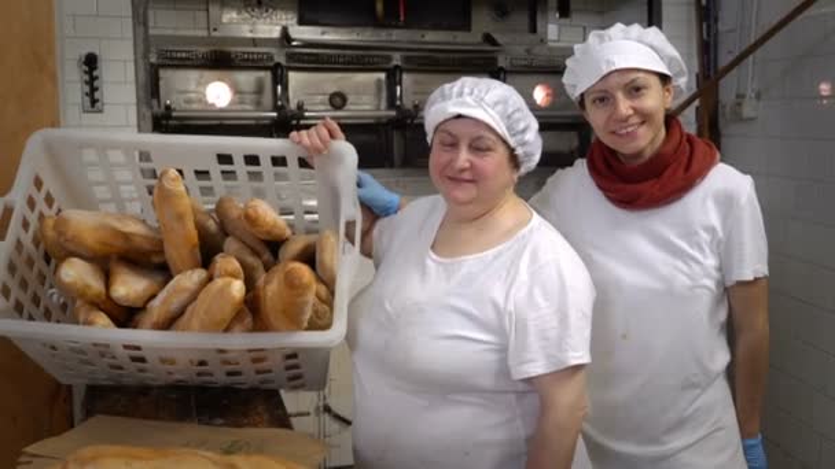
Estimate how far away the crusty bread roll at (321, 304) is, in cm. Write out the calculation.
Endpoints: (318, 279), (308, 329)
Real size ≈ 6.6 cm
Apparent size = √((318 - 308)² + (329 - 279)²) = 51 px
Focal length ≈ 790 px
Distance from the camera = focal length · real size / apparent size = 790 · 6.6 / 51 = 102.2 cm
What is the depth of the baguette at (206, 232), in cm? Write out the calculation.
Endpoints: (193, 198), (206, 265)
Real size ≈ 9.3 cm
Apparent size = √((206 - 193)² + (265 - 198)²) = 68 px
Distance from the camera = focal length · real size / apparent size = 790 · 9.3 / 68 = 108.0 cm
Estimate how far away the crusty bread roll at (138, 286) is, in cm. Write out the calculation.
Endpoints: (107, 281), (167, 281)
Real size ≈ 7.5 cm
Apparent size = 167 - 107 = 60 px
Distance from the camera = focal length · real size / apparent size = 790 · 7.5 / 60 = 98.8 cm
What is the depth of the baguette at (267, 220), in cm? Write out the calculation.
Endpoints: (246, 201), (282, 241)
Real size ≈ 7.0 cm
Apparent size = √((282 - 246)² + (241 - 201)²) = 54 px
Distance from the camera = focal length · real size / apparent size = 790 · 7.0 / 54 = 102.4 cm
